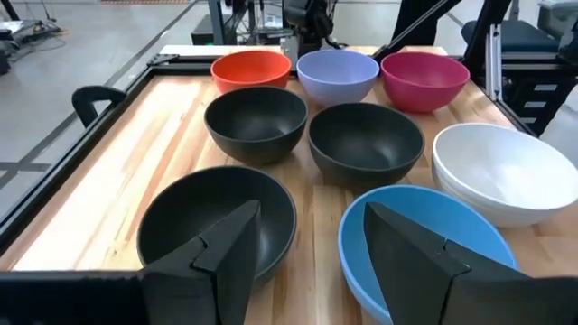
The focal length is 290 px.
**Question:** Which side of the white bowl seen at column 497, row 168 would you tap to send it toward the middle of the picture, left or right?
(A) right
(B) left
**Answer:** A

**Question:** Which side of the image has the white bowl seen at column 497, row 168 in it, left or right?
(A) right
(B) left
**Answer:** A

